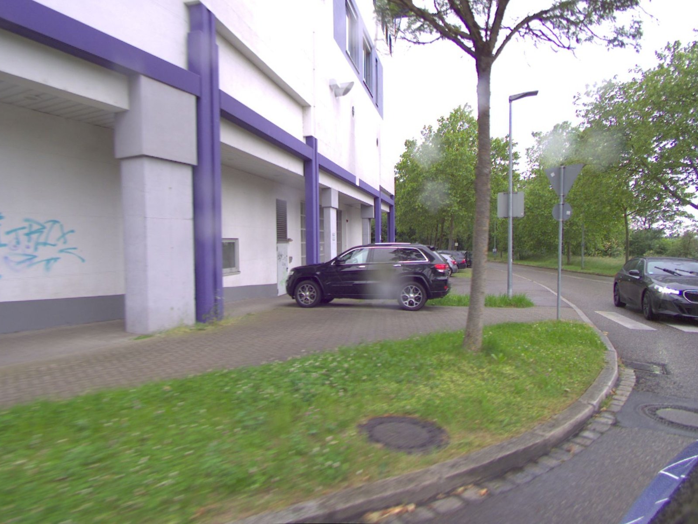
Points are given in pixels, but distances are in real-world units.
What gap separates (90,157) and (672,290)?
508 inches

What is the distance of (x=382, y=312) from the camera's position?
10.6 meters

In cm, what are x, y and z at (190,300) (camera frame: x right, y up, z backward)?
(-309, -72, -827)

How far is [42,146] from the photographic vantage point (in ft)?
25.3

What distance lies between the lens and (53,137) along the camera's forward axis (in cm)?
788

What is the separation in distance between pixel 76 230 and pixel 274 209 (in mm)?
9401

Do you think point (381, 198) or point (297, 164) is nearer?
point (297, 164)

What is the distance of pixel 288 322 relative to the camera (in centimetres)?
882

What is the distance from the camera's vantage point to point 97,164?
28.5ft

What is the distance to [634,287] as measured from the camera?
12.2 meters

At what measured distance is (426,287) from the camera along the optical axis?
1165 cm

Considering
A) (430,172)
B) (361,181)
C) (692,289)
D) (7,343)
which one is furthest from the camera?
(430,172)

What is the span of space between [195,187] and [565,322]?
759 cm

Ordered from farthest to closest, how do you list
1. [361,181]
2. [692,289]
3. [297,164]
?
[361,181]
[297,164]
[692,289]

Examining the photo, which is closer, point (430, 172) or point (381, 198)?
point (381, 198)

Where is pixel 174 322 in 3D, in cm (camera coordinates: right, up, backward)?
(-324, -109, -791)

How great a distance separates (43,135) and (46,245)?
1.96 meters

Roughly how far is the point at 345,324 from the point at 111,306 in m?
4.98

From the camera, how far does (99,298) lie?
344 inches

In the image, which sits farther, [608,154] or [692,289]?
[608,154]

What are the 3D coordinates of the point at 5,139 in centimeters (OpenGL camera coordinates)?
(-591, 203, -714)

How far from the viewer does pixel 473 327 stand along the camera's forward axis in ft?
25.9

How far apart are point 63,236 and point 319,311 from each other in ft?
18.7
